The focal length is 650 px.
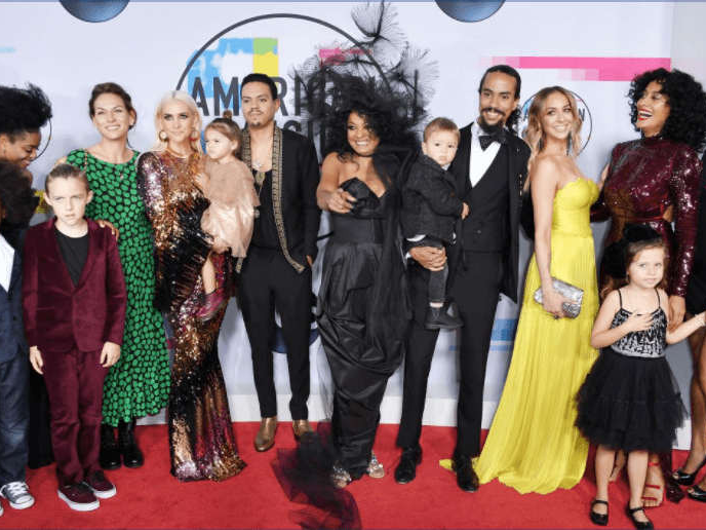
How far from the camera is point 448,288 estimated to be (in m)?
3.51

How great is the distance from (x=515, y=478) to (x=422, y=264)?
1318 mm

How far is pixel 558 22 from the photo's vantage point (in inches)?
168

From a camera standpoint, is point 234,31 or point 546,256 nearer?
point 546,256

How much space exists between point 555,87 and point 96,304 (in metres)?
2.63

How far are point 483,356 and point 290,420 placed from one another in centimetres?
148

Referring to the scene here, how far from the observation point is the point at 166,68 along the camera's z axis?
4.30 metres

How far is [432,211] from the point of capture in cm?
331

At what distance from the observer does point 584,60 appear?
4289 mm

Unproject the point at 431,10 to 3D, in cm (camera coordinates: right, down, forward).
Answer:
(51, -166, 426)

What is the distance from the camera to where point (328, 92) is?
3.46 metres

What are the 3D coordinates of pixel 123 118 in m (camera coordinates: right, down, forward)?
(-1.24, -0.79, 3.48)

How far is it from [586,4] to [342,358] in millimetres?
2828

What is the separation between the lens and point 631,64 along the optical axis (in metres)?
4.27

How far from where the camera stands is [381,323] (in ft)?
11.2

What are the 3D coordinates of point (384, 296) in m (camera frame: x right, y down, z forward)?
(0.16, 0.16, 3.41)

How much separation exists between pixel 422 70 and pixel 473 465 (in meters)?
2.28

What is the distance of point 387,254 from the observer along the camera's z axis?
11.2 ft

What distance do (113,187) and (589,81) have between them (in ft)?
10.1

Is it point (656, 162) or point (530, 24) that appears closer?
point (656, 162)

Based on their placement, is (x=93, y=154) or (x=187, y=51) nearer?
(x=93, y=154)
